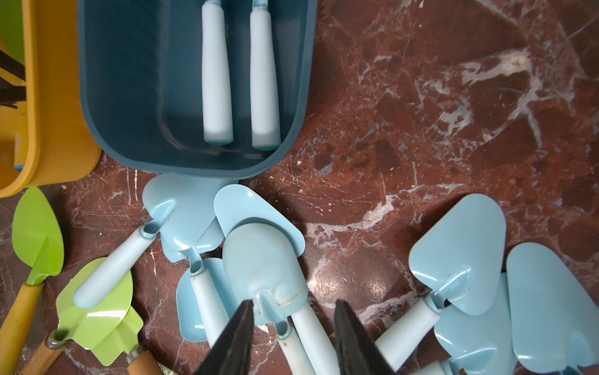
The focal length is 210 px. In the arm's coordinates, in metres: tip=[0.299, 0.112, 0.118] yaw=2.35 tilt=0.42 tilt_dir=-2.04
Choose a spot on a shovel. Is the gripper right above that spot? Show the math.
Shovel: pixel (456, 257)
Spot straight below the gripper: (311, 235)
Gap right in the picture: about 0.121 m
Gap up in the picture: about -0.006 m
Picture right, in the arm's axes = (cos(yaw), sin(yaw)) = (cos(2.35), sin(2.35)) = (-0.703, 0.711)
Picture up, in the arm's axes = (-sin(yaw), cos(yaw)) = (-0.711, -0.703)
Move = gap right * picture right + gap up * picture up = 0.121 * (-0.703, 0.711) + (-0.006) * (-0.711, -0.703) = (-0.081, 0.090) m
New position = tip + move = (0.299, 0.112) + (-0.081, 0.090) = (0.218, 0.202) m
Distance to move = sqrt((-0.081)^2 + 0.090^2) = 0.121 m
Lined up (within 0.02 m)? 0.121 >= 0.02, so no
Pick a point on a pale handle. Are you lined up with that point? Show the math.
Pale handle: pixel (319, 348)
Spot straight below the gripper: (311, 235)
Gap right in the picture: about 0.010 m
Gap up in the picture: about -0.091 m
Picture right, in the arm's axes = (cos(yaw), sin(yaw)) = (cos(2.35), sin(2.35)) = (-0.703, 0.711)
Picture up, in the arm's axes = (-sin(yaw), cos(yaw)) = (-0.711, -0.703)
Move = gap right * picture right + gap up * picture up = 0.010 * (-0.703, 0.711) + (-0.091) * (-0.711, -0.703) = (0.058, 0.071) m
New position = tip + move = (0.299, 0.112) + (0.058, 0.071) = (0.357, 0.183) m
Distance to move = sqrt(0.058^2 + 0.071^2) = 0.092 m
Lined up (within 0.02 m)? 0.092 >= 0.02, so no
